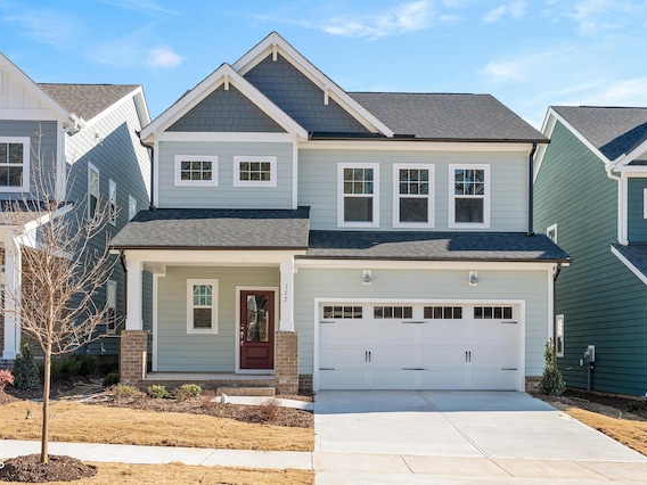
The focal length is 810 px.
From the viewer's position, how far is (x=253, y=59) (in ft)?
72.5

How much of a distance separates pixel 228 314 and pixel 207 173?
12.4ft

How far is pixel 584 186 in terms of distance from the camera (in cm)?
2362

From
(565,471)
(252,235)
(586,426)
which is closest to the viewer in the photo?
(565,471)

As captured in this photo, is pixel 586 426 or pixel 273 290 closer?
pixel 586 426

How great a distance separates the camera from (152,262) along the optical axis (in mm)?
19344

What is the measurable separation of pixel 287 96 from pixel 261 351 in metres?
6.90

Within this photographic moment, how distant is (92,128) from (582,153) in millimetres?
14085

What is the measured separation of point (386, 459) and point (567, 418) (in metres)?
5.48

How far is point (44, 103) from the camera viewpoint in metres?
20.4

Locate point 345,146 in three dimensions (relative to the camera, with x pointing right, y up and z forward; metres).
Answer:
(0.58, 2.53, 21.37)

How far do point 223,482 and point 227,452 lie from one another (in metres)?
2.10

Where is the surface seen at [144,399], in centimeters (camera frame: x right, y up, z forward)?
(-369, -322, 1676)

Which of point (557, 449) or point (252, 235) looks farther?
point (252, 235)

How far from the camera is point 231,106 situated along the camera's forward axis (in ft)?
68.3

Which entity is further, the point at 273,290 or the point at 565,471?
the point at 273,290

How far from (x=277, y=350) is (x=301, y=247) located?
2.36 meters

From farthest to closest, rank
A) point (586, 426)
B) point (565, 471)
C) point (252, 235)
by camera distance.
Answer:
point (252, 235) → point (586, 426) → point (565, 471)

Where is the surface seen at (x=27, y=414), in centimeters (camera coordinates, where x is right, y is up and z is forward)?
(-515, -301, 1423)

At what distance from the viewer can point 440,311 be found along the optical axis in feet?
66.3

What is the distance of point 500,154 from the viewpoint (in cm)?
2159

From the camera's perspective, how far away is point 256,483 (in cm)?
1030

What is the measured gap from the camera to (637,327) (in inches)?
791
